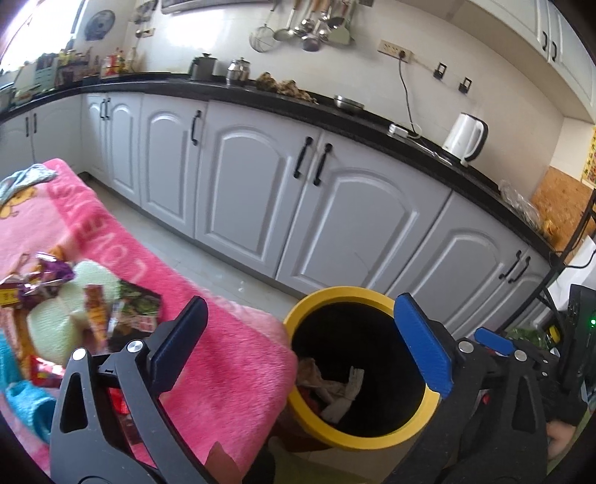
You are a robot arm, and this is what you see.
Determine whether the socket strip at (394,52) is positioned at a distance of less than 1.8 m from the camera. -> yes
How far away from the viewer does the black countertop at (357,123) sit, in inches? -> about 20 in
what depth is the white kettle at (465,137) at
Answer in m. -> about 0.70 m
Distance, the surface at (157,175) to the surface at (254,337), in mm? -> about 938 mm
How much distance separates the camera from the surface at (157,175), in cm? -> about 85 cm
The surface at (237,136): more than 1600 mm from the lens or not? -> no
